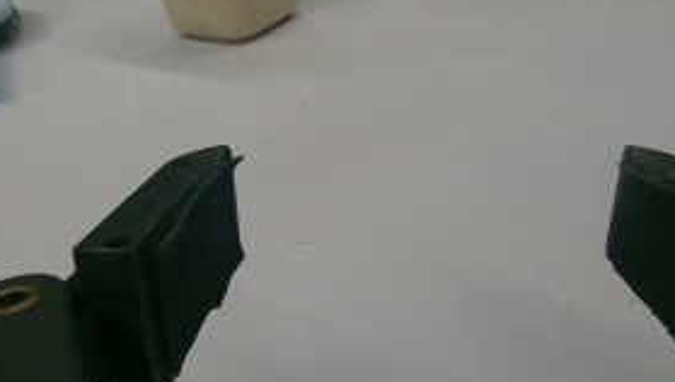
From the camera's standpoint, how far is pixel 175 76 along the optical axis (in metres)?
0.34

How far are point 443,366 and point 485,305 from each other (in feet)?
0.08

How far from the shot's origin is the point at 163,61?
14.47 inches

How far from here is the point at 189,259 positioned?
0.260ft

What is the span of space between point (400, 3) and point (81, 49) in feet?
0.81

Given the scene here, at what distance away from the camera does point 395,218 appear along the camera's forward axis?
20.5 cm

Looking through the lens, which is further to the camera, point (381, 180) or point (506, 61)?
point (506, 61)

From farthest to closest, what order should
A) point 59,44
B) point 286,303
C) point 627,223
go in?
point 59,44 → point 286,303 → point 627,223

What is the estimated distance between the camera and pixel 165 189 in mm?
83

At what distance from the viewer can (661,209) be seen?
80 millimetres

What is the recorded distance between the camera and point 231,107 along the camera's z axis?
299 millimetres

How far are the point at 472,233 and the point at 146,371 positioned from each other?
0.468 ft

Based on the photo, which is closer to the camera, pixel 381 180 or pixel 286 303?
pixel 286 303

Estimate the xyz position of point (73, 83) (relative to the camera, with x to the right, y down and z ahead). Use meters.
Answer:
(-0.173, -0.072, 0.359)

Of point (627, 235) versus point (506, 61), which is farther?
point (506, 61)

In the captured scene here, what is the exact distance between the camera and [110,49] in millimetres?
402

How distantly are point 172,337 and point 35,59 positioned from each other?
1.329 feet

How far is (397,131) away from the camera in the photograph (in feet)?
0.84

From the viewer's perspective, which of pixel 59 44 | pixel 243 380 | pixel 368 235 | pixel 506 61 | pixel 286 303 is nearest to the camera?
pixel 243 380

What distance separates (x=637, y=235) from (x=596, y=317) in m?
0.08

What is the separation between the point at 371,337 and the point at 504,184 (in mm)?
89

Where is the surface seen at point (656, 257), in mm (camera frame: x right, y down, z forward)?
(52, 11, 82)

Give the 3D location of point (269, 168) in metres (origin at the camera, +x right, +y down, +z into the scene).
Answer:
(-0.030, -0.011, 0.245)
